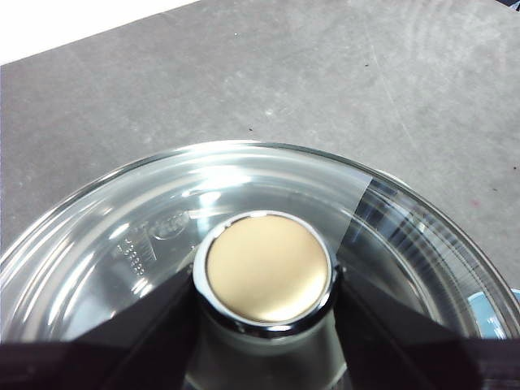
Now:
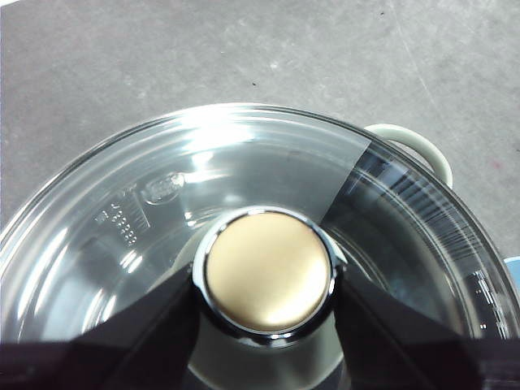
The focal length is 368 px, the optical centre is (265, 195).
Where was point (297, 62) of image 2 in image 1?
[290, 109]
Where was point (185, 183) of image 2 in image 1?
[190, 219]
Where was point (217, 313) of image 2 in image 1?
moved
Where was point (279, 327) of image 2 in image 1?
moved
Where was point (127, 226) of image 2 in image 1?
[137, 259]
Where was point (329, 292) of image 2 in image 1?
moved
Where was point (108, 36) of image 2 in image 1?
[117, 86]
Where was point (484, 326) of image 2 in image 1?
hidden
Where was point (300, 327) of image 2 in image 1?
moved
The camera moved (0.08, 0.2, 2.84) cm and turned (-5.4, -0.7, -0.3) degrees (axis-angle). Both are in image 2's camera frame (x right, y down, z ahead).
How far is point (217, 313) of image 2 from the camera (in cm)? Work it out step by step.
In image 1: it moved, so can't triangulate
Depth ~ 9.7 cm
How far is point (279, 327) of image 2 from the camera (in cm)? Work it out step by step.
In image 1: it moved, so can't triangulate
Depth ~ 9.5 cm
